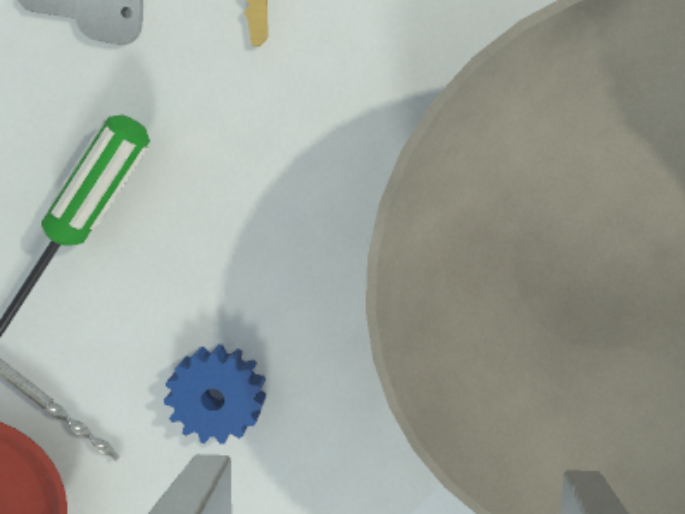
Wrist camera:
* **the spot at pixel (313,507) or the bowl at (670,261) farther away:** spot at pixel (313,507)
* **the screwdriver at (83,199) depth estimate (centimeters):** 21.4
* **direct distance the screwdriver at (83,199)–the bowl at (670,261) (centimeters):** 21.9
* **estimated depth of the gear at (213,409) (centimeters):** 23.6
* **depth of the spot at pixel (14,459) (centimeters):** 25.3
* **range the spot at pixel (530,23) to the gear at (213,409) (centimeters):** 18.1
* **closer to camera (the spot at pixel (530,23) vs the spot at pixel (563,356)):** spot at pixel (530,23)
* **d(the spot at pixel (359,328), the spot at pixel (313,507)) (centimeters):** 8.2
